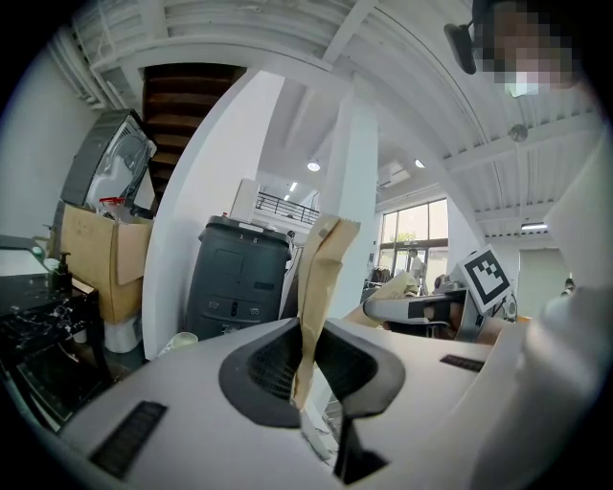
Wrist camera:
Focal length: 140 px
The z-distance from the camera to the spot at pixel [362, 233] is 0.65 meters.
The range from the camera to the spot at pixel [385, 251] is 6.21 meters.
The actual distance between the spot at pixel [385, 251] and the spot at pixel [342, 304] is close to 6.65 meters.
The spot at pixel [318, 145] lies at roughly 4.60 meters from the camera.
The distance from the spot at pixel [344, 138] to the spot at pixel [265, 206] is 5.72 meters.
The scene depth at the spot at pixel [344, 138] is 0.73 meters.
The camera is separated from the spot at pixel [265, 206] by 6.00 meters.
